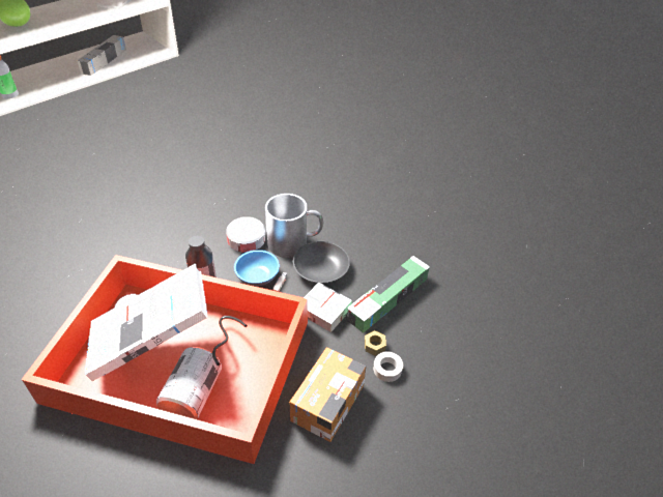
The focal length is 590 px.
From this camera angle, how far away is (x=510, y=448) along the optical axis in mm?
984

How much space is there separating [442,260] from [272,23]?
126.5cm

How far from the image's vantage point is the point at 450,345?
1132 millimetres

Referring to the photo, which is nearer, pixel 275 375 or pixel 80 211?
pixel 275 375

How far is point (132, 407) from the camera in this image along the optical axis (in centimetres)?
93.6

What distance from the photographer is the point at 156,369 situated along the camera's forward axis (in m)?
1.07

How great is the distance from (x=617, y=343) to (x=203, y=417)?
0.80 m

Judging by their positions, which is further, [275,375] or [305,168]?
[305,168]

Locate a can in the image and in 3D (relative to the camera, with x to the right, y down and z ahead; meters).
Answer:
(246,234), at (-0.187, -0.030, 1.284)

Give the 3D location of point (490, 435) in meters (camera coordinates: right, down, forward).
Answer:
(0.272, 0.320, 1.001)

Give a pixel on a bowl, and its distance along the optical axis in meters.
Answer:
[256,267], 1.257 meters

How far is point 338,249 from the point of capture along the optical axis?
127.9 centimetres

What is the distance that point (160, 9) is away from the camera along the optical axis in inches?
73.13

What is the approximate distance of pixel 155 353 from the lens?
1096mm

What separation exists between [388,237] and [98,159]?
0.78m

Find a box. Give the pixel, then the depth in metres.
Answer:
[386,294], 1.166 metres

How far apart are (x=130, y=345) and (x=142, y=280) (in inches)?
9.85

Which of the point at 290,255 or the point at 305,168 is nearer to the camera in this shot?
the point at 290,255

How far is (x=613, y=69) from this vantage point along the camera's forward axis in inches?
76.75

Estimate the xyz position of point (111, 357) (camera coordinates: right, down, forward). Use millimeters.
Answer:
(-359, 179, 958)
